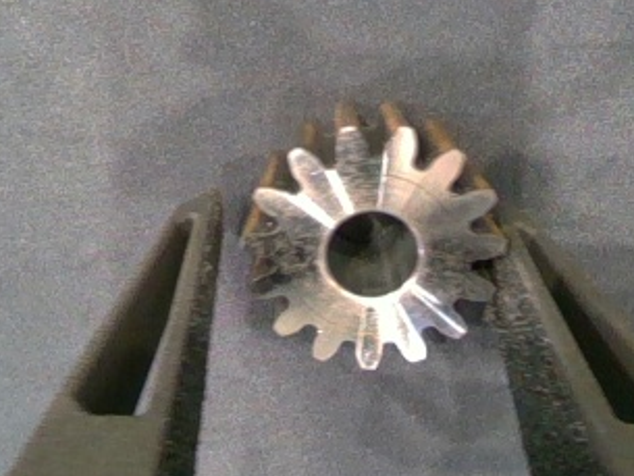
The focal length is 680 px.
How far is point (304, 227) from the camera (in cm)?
11.2
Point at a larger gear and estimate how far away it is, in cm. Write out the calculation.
Location: (383, 246)
Edge pixels: (370, 153), (396, 346)
Size in pixels = √((396 − 370)² + (346 − 153)²) = 195 px
True size ≈ 3.3 cm
Distance from the camera = focal length × true size ÷ size in pixels = 680 × 3.3 ÷ 195 = 11.5 cm
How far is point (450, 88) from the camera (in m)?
0.123
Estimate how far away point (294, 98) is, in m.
0.125
